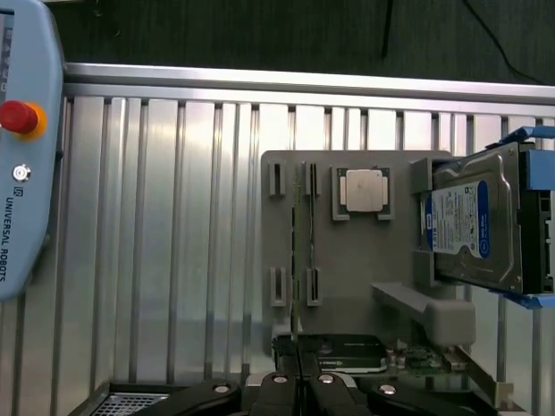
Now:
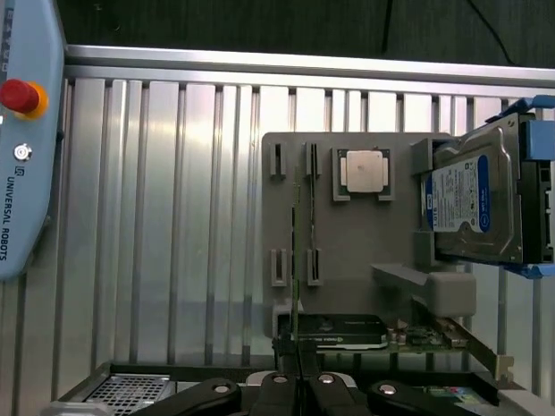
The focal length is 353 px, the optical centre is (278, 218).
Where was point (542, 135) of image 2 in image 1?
[541, 166]
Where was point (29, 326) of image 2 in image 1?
[27, 344]
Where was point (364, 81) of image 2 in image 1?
[363, 99]
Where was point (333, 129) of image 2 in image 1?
[333, 146]
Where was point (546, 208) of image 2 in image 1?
[546, 237]
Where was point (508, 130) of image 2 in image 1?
[508, 158]
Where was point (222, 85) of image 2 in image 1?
[221, 103]
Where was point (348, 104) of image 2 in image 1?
[348, 121]
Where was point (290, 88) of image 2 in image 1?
[289, 105]
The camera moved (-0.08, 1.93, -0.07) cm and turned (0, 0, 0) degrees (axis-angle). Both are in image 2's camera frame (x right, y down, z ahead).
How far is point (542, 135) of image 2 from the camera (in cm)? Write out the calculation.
In image 1: (541, 166)
Lens distortion: small
With the camera's turn undone = (541, 166) rotated by (0, 0, 0) degrees = (541, 166)
Parallax in y = 166 − 135 = 31 px
Pixels from centre = 166 − 218 = -52 px
Depth = (focal length × move down − pixels from centre × move ahead) / parallax = (353 × 1.93 − (-52) × (-0.07)) / 31 = (681.29 − 3.64) / 31 = 677.65 / 31 = 21.9 cm
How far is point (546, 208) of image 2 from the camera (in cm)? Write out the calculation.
In image 1: (546, 237)
Lens distortion: small
With the camera's turn undone = (546, 237) rotated by (0, 0, 0) degrees = (546, 237)
Parallax in y = 237 − 208 = 29 px
Pixels from centre = 237 − 218 = 19 px
Depth = (focal length × move down − pixels from centre × move ahead) / parallax = (353 × 1.93 − 19 × (-0.07)) / 29 = (681.29 − (-1.33)) / 29 = 682.62 / 29 = 23.5 cm
